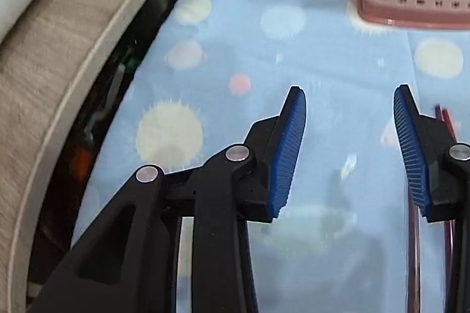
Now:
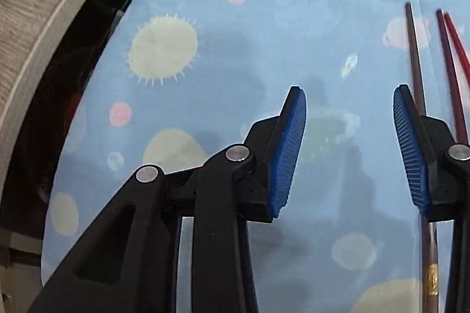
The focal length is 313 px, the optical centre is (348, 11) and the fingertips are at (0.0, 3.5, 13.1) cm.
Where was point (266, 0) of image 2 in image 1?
[268, 92]
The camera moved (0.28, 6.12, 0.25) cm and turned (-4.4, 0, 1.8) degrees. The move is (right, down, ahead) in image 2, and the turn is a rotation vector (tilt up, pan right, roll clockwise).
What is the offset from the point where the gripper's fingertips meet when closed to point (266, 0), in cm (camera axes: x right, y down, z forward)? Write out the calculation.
Match in image 1: (268, 92)
Lens distortion: too large to triangulate
Estimated depth ≈ 25.5 cm
Right of the camera ≈ -6.9 cm
Down from the camera ≈ -1.0 cm
From the fingertips = (right, down, depth) - fingertips = (-6.9, -1.0, 25.5) - (0.0, 3.5, 13.1) = (-6.9, -4.5, 12.4) cm
If I closed now, would that point be between the fingertips? no
